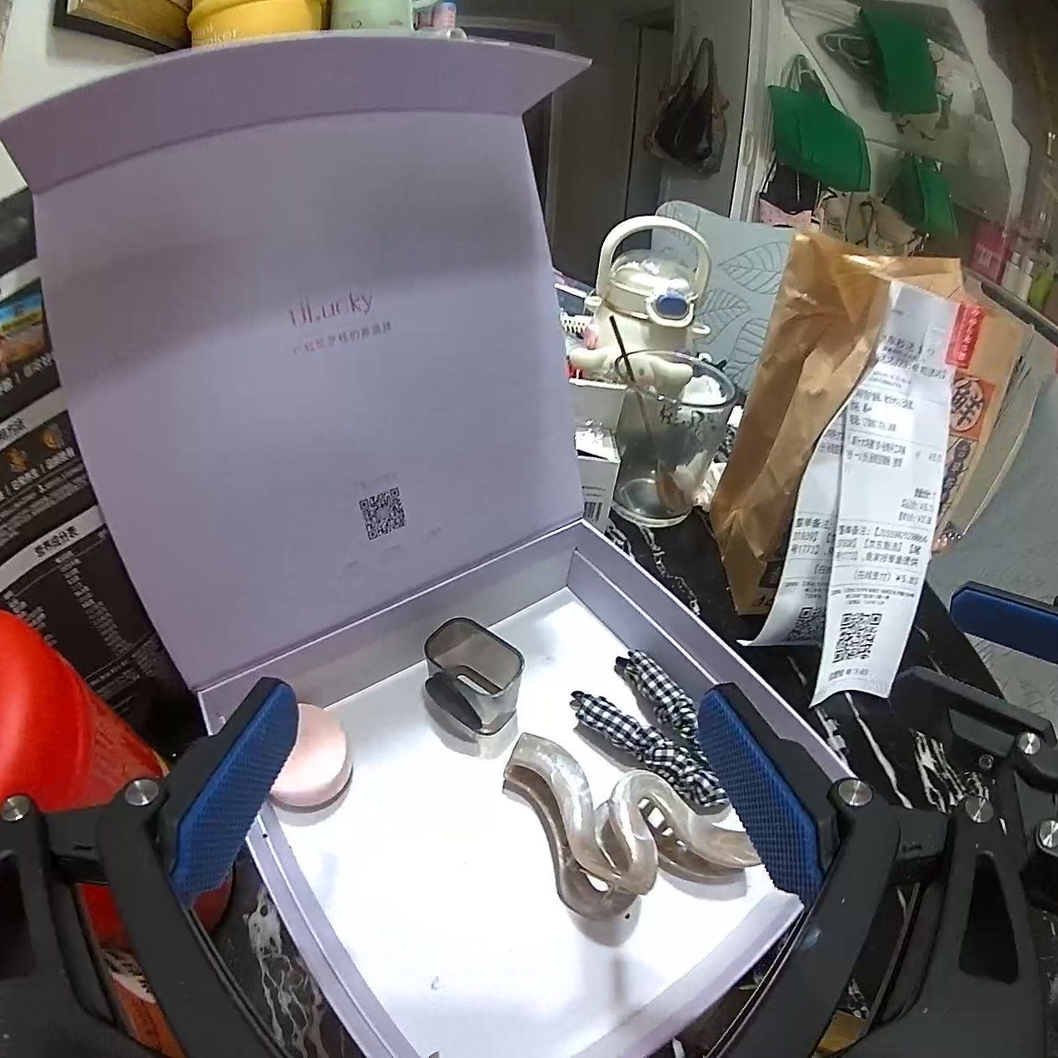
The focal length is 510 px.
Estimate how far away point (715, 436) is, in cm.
31.7
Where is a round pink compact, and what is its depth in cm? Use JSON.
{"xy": [317, 755], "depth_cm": 21.0}
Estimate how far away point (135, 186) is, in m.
0.119
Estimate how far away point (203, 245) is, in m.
0.143
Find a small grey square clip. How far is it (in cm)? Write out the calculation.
Pixel: (473, 676)
Edge pixels: (429, 673), (519, 687)
Size in the image = √((519 − 429)² + (687 − 673)²) = 91 px
Actual size ≈ 4.2 cm
Distance from the camera = focal length × actual size / size in the image = 510 × 4.2 / 91 = 23.5 cm
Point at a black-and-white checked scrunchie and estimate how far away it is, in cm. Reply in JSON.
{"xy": [655, 738], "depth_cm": 22.0}
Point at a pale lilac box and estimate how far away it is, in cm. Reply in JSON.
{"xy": [705, 634], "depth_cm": 23.1}
